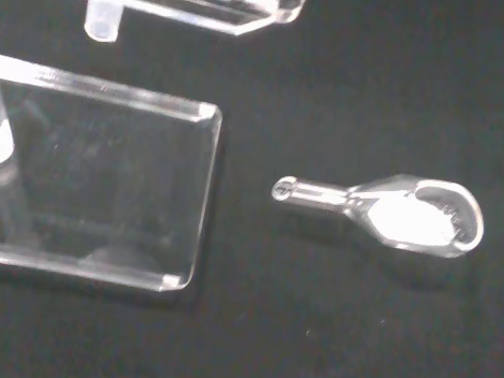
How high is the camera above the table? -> 294 mm
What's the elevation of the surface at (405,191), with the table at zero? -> 23 mm
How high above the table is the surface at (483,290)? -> 0 mm
